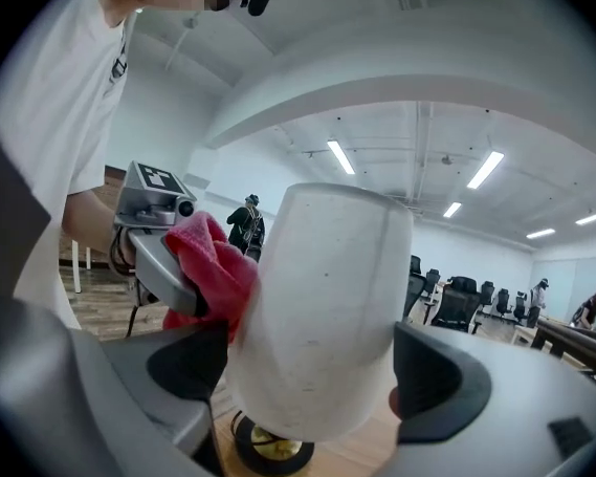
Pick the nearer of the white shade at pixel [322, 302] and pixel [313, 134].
The white shade at pixel [322, 302].
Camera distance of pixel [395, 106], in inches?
66.2 in.
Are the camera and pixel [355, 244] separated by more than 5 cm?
Yes.
